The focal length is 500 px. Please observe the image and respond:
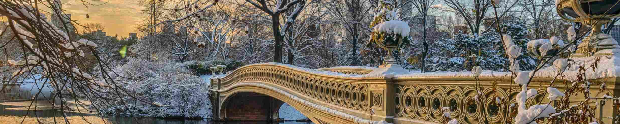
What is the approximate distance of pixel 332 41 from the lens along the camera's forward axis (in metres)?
36.6

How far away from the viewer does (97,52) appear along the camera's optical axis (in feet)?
14.6

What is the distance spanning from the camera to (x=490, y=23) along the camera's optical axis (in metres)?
23.1

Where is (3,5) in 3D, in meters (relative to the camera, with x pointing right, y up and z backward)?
(-2.02, 0.37, -3.28)

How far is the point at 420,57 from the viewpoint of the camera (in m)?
29.4

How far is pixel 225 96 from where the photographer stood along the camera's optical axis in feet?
70.6

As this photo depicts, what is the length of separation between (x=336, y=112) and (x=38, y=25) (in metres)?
5.68

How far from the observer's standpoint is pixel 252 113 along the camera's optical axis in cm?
2405

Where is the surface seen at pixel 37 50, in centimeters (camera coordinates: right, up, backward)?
(-219, 10, -400)

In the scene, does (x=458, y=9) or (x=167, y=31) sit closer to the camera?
(x=458, y=9)

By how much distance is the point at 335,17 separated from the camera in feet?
87.5

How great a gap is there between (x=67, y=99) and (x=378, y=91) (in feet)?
97.9

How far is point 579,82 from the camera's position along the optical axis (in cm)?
353

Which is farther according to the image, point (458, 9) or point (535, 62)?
point (458, 9)

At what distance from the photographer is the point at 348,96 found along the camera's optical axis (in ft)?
27.8

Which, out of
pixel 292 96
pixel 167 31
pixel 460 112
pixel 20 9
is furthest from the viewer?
pixel 167 31

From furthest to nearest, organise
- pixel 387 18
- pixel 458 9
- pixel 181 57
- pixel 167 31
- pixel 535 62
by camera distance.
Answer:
pixel 181 57 > pixel 167 31 > pixel 458 9 > pixel 535 62 > pixel 387 18

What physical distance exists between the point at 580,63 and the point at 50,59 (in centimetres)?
445

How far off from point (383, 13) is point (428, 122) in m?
2.17

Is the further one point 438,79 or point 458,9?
point 458,9

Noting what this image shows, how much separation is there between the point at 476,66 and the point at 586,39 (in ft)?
4.09

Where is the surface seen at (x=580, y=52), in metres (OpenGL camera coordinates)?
(2.22, 0.08, -4.13)

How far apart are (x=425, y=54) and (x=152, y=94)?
1296cm
